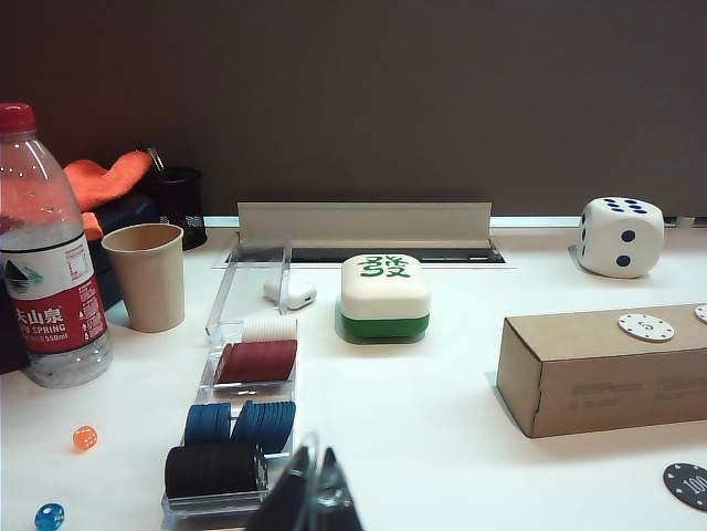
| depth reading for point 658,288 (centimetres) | 60 |
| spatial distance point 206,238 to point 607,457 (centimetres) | 59 |
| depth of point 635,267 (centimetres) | 61 |
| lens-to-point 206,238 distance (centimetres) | 75 |
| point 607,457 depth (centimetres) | 36 |
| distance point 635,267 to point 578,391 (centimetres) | 32 |
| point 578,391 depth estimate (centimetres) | 36 |
